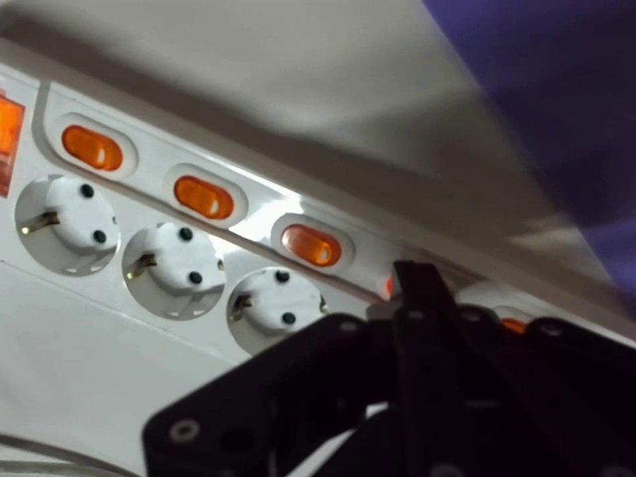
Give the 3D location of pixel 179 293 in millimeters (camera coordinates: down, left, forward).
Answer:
(22, 56, 200)

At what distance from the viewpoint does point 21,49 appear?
191mm

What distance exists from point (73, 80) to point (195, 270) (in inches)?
3.27

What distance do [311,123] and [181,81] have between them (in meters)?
0.06

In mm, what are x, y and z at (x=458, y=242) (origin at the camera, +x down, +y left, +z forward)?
(2, -61, 208)

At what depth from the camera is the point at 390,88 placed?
0.19m

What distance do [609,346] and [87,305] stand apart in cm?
21.9

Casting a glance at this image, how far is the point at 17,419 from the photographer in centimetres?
26.4

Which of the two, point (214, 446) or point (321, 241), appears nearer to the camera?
point (214, 446)

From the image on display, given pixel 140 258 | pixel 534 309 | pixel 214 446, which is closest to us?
pixel 214 446

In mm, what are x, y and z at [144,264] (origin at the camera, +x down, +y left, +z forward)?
(10, 69, 194)

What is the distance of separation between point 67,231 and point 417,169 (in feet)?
0.47

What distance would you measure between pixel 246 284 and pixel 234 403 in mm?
100

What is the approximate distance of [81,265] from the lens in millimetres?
193

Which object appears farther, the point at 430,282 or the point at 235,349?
the point at 235,349

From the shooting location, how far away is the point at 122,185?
17.6cm

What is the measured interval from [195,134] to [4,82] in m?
0.06

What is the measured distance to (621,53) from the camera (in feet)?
0.59

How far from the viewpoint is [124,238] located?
0.18 metres

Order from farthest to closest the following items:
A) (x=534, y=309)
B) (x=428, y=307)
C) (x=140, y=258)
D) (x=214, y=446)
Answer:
1. (x=140, y=258)
2. (x=534, y=309)
3. (x=428, y=307)
4. (x=214, y=446)

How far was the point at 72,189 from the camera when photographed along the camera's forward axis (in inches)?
7.60

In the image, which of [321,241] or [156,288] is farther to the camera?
[156,288]

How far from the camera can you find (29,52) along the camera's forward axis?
192 millimetres
